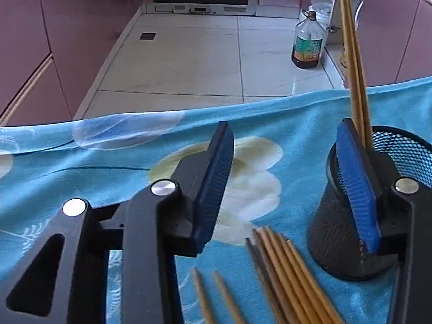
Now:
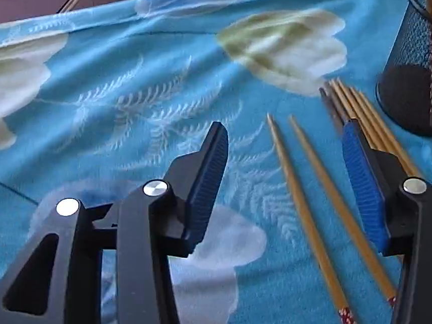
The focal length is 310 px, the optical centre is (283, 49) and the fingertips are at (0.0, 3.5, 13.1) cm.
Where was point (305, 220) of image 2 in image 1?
out of view
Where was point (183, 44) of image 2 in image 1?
[117, 181]
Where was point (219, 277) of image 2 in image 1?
out of view
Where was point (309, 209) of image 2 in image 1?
out of view
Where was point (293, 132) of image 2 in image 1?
[216, 286]
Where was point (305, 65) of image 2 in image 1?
[235, 208]
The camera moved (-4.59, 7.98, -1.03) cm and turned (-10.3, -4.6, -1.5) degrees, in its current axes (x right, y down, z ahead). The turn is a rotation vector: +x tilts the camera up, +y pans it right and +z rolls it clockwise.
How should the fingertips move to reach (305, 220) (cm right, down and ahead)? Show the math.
In image 1: out of view, so can't triangulate
Depth: about 16.8 cm
Right of the camera: about 1.3 cm
Down from the camera: about 10.4 cm
From the fingertips = (right, down, depth) - fingertips = (1.3, 10.4, 16.8) - (0.0, 3.5, 13.1) = (1.3, 6.9, 3.7) cm
If I closed now, would that point be between the fingertips? no
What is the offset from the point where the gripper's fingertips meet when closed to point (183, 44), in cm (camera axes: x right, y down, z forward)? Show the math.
In image 1: (117, 181)
Lens distortion: too large to triangulate
Depth: about 28.1 cm
Right of the camera: about -9.4 cm
Down from the camera: about -0.5 cm
From the fingertips = (right, down, depth) - fingertips = (-9.4, -0.5, 28.1) - (0.0, 3.5, 13.1) = (-9.4, -4.0, 15.0) cm
If I closed now, would that point be between the fingertips? no
